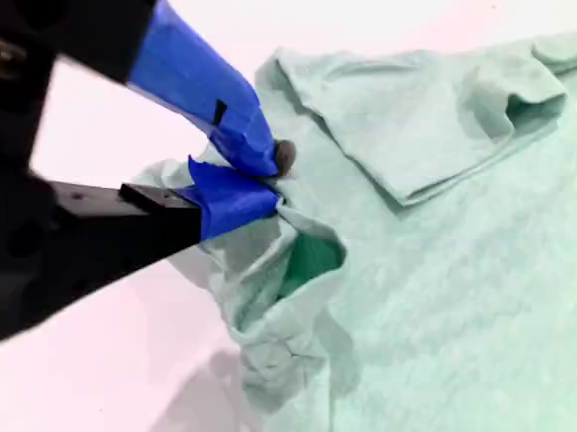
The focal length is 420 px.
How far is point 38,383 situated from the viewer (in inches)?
8.11

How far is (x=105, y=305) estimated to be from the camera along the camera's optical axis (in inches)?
9.02

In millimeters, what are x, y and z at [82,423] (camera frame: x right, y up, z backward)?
(-80, -89, -181)

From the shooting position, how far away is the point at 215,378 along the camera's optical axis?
17.3cm

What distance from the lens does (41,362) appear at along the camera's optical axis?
215 millimetres

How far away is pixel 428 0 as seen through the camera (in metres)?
0.364

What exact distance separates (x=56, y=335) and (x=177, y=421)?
0.095 meters

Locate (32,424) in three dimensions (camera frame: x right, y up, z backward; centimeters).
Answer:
(-10.4, -9.3, -19.0)

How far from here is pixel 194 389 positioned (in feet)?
0.566

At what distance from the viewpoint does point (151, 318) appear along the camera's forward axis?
210mm

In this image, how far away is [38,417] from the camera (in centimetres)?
19.2

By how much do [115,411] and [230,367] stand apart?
49mm

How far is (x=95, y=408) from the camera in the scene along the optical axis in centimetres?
18.4

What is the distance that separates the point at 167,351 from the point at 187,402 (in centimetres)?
2.9

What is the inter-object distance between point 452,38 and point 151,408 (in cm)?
31.3

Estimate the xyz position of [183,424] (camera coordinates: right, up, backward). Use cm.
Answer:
(-3.7, -8.3, -16.4)
